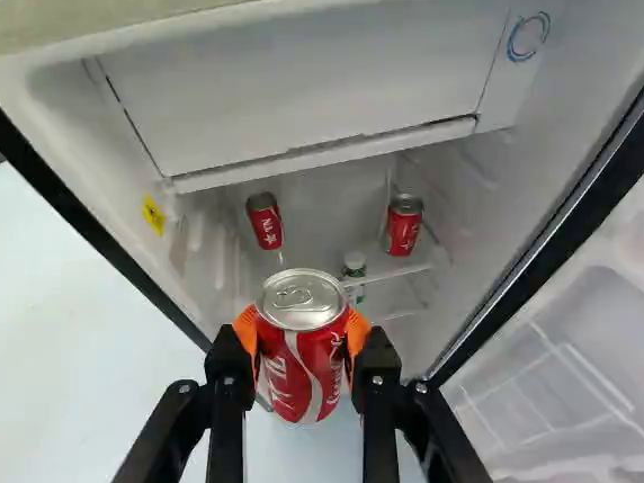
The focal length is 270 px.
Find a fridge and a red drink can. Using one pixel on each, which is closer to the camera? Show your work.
Fridge: at (493, 104), depth ≈ 27.7 cm
Red drink can: at (301, 321), depth ≈ 16.7 cm
Comparison: 16.7 < 27.7
Closer: red drink can
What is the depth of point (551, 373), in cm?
28.8
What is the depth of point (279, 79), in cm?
20.9
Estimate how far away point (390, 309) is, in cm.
64.8
